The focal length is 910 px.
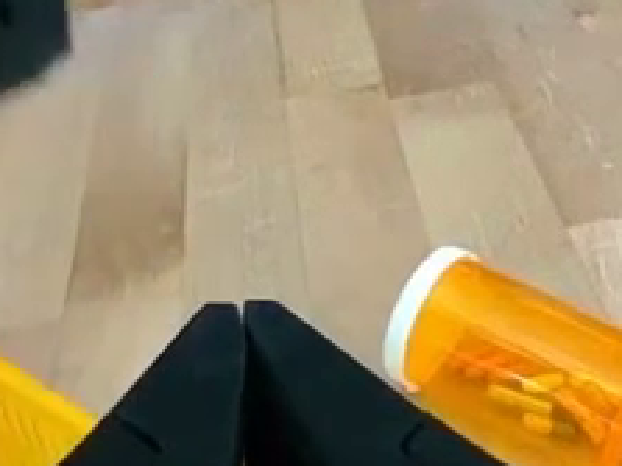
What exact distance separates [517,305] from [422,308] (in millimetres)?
26

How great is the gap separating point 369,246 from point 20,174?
0.18 metres

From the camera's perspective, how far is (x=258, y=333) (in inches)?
3.80

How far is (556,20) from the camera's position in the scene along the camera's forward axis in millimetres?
452

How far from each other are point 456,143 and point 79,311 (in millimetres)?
170

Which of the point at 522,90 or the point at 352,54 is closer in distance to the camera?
the point at 522,90

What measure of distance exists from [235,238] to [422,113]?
108 millimetres

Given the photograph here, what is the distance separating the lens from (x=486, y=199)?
36.2 centimetres

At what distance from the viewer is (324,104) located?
0.42 metres

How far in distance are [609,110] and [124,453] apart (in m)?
0.36

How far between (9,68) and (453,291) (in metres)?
0.16

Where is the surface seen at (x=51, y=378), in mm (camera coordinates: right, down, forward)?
(-93, 52, 317)

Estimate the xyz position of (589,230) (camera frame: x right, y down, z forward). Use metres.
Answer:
(0.097, -0.002, 0.342)

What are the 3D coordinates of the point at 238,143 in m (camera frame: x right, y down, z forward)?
(-0.034, -0.041, 0.411)

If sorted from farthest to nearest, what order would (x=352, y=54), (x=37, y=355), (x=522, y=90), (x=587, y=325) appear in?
(x=352, y=54) → (x=522, y=90) → (x=37, y=355) → (x=587, y=325)

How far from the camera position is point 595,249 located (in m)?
0.34

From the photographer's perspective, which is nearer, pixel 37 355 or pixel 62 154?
pixel 37 355

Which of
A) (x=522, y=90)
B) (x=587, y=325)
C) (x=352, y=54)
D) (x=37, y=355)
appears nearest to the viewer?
(x=587, y=325)

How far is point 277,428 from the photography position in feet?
0.28

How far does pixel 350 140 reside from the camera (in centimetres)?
40.1

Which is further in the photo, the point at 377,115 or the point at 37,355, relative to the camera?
the point at 377,115

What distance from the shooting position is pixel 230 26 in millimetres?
495

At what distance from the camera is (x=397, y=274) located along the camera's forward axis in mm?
337
